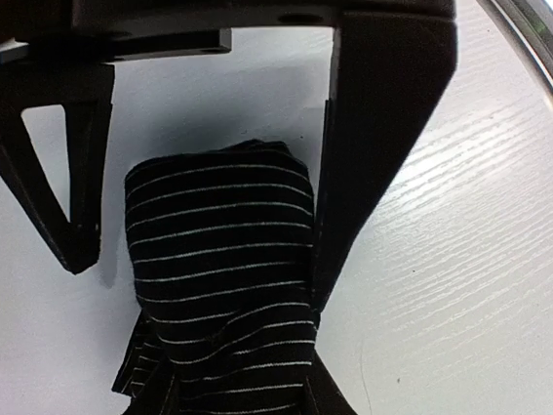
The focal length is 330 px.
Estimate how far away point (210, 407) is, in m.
0.069
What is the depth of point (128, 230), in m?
0.089
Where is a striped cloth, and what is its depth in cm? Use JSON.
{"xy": [219, 221], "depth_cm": 8.2}
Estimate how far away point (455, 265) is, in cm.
9.8
